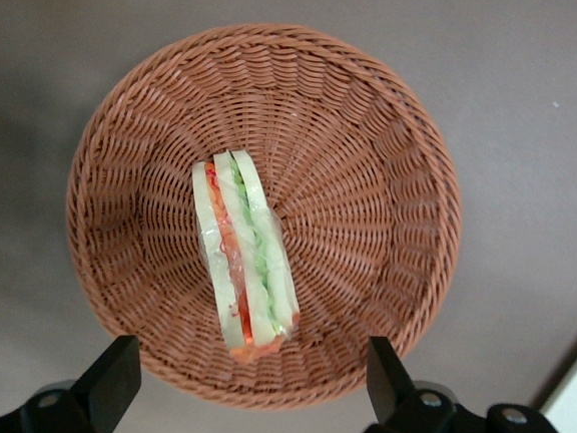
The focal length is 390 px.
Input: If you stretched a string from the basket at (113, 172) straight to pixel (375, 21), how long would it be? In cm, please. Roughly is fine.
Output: 24 centimeters.
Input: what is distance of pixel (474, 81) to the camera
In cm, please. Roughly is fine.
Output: 31 centimeters.
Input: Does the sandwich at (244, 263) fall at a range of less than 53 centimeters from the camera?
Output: Yes.
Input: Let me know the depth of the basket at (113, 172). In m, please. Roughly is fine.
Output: 0.30 meters.
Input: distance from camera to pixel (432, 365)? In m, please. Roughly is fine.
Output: 0.36 meters.
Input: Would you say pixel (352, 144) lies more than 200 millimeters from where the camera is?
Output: Yes.
